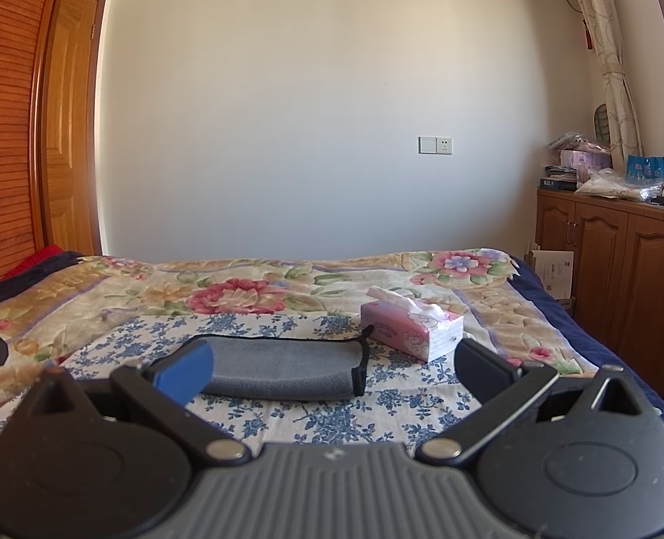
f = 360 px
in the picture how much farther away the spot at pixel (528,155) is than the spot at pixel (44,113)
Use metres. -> 0.9 m
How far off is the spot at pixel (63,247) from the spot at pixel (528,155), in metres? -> 2.5 m
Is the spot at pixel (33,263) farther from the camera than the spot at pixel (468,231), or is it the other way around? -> The spot at pixel (468,231)
